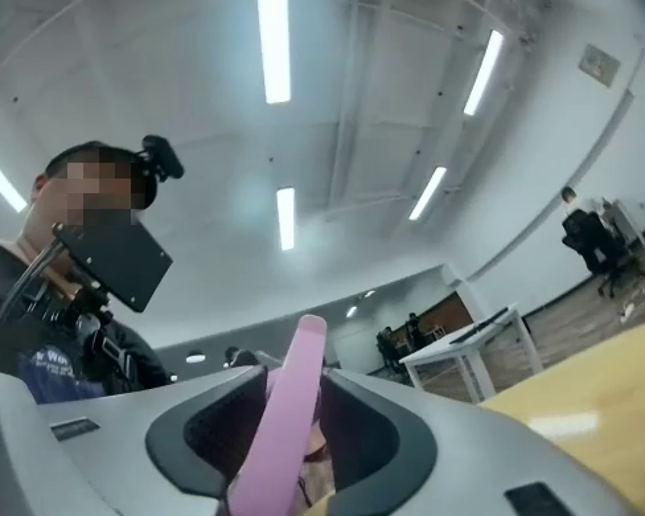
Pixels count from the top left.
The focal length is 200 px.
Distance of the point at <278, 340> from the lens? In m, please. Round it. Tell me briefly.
The point at <278, 340> sits 5.8 m from the camera.
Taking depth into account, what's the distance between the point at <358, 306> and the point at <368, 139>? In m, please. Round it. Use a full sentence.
Measured in 3D, the distance from the point at <358, 306> to the point at <368, 139> is 5.1 m.
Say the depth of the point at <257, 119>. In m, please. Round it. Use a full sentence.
Judging by eye, the point at <257, 119> is 2.6 m from the camera.
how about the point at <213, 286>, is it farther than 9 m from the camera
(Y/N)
N
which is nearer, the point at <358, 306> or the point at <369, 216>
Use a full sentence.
The point at <358, 306> and the point at <369, 216> differ in depth, and the closer of them is the point at <369, 216>.
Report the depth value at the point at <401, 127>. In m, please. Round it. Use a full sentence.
Seen from the camera, the point at <401, 127> lies at a depth of 3.4 m.
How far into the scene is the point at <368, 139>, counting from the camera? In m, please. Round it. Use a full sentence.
The distance from the camera to the point at <368, 139> is 3.4 m.
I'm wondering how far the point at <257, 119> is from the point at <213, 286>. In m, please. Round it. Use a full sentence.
The straight-line distance between the point at <213, 286> and the point at <257, 119> is 4.0 m.
